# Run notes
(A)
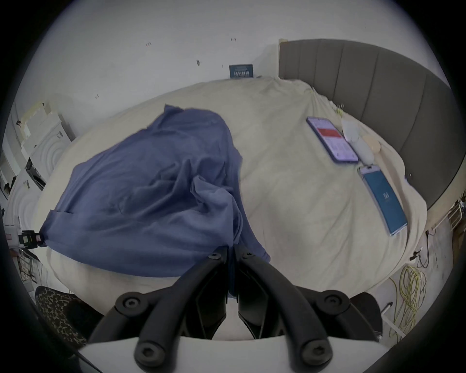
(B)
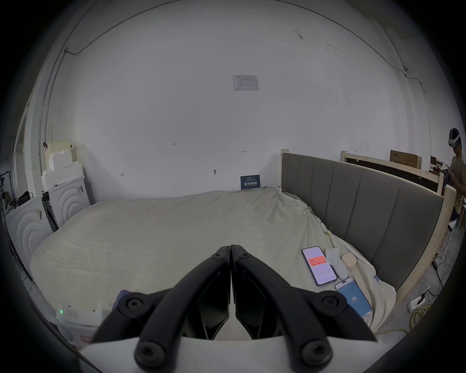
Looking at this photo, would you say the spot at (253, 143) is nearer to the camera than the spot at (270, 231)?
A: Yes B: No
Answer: B
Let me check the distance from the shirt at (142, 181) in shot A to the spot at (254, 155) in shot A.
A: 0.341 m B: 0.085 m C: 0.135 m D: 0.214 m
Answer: D
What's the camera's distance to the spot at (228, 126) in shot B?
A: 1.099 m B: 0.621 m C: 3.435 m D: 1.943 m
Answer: A
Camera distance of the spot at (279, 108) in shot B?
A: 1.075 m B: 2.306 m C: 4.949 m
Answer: A
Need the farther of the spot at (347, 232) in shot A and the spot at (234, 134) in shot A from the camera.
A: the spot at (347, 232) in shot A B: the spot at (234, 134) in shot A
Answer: B
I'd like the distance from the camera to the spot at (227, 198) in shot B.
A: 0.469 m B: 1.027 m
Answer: B
